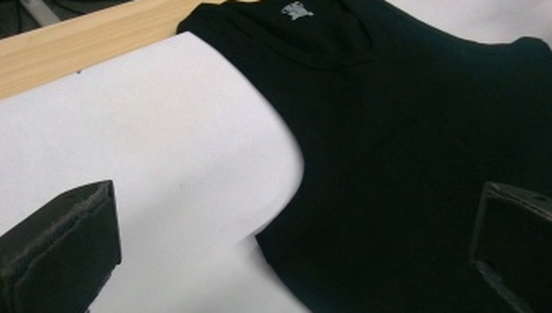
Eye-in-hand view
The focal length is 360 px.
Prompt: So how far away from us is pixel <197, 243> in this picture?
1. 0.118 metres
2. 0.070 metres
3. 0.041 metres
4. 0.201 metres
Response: 4

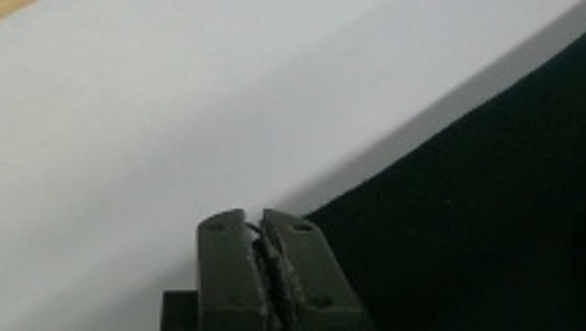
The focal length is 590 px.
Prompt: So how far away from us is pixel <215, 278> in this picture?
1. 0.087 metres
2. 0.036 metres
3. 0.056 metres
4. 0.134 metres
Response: 1

